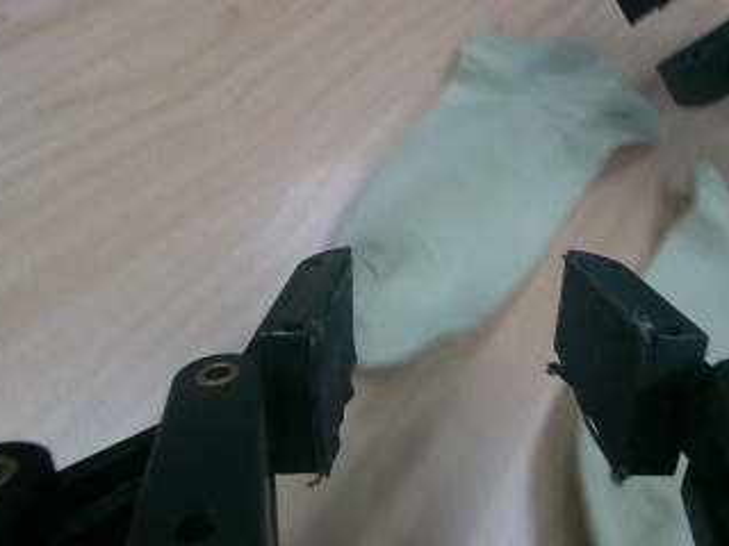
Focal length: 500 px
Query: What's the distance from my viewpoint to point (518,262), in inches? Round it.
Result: The depth is 7 inches.
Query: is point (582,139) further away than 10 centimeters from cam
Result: Yep.
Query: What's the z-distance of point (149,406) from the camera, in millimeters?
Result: Roughly 147 millimeters from the viewpoint.
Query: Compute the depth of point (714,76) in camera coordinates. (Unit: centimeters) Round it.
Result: Its depth is about 15 centimeters.
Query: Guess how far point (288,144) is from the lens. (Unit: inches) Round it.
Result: I'd estimate 8 inches.
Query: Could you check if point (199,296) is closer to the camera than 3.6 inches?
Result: Nope.
